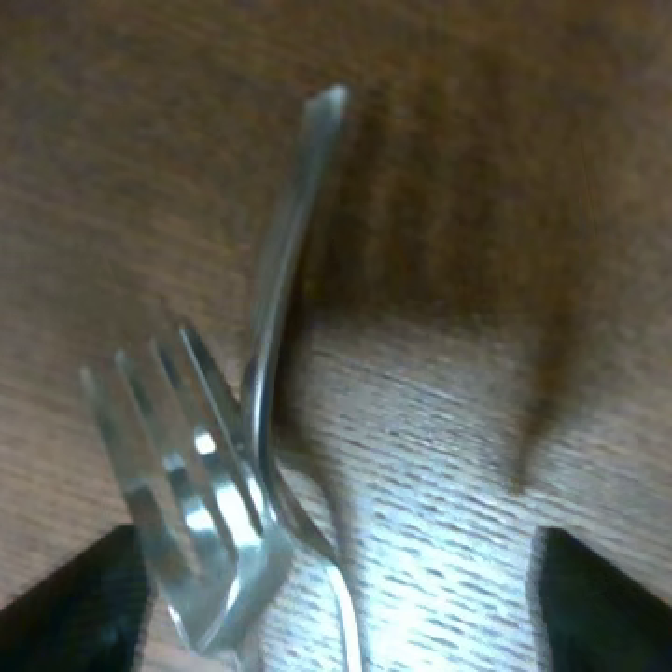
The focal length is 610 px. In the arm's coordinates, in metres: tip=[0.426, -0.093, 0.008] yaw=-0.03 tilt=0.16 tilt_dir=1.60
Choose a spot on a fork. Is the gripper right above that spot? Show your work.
Fork: pixel (191, 504)
Going straight down, the gripper lands at: (334, 505)
Offset right in the picture ≈ -0.026 m
Offset up in the picture ≈ 0.001 m
Picture right, in the arm's axes = (cos(yaw), sin(yaw)) = (cos(-0.03), sin(-0.03)) = (1.000, -0.030)
Picture up, in the arm's axes = (-sin(yaw), cos(yaw)) = (0.030, 1.000)
Move = offset right × picture right + offset up × picture up = -0.026 × (1.000, -0.030) + 0.001 × (0.030, 1.000) = (-0.026, 0.002) m
Target = tip + move = (0.426, -0.093) + (-0.026, 0.002) = (0.400, -0.091) m
Length of the move = √((-0.026)² + 0.002²) = 0.026 m
Lined up (within 0.02 m)? 0.026 ≥ 0.02, so no
